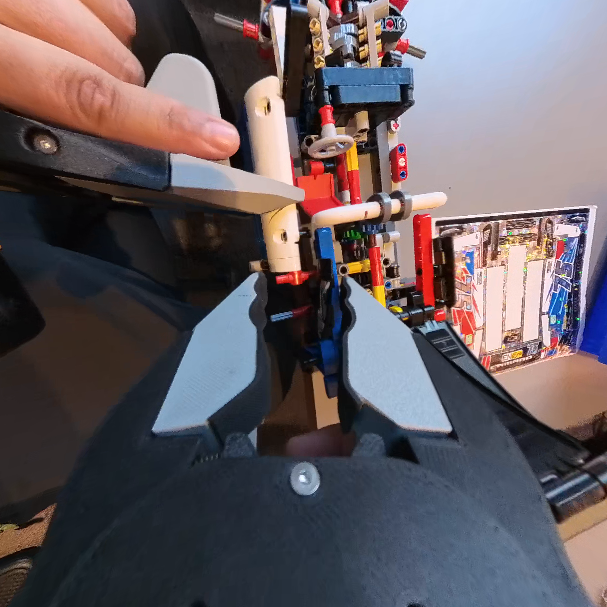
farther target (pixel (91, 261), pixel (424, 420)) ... Pixel (91, 261).
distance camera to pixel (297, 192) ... 13.3 cm.
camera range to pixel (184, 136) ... 10.4 cm.
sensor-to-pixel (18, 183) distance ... 9.9 cm.
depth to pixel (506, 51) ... 20.4 cm.
